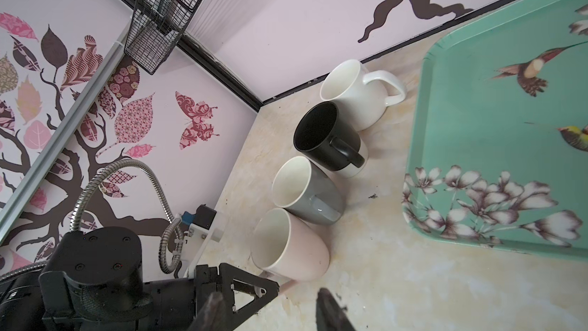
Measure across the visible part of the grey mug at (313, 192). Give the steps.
Real size ≈ 11.8 cm
Edge pixels: (276, 173), (344, 209)
Size in pixels = sqrt((344 - 276)^2 + (209 - 173)^2) = 77 px
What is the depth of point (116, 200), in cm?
68.4
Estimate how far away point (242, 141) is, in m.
0.903
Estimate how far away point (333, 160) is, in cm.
36.5
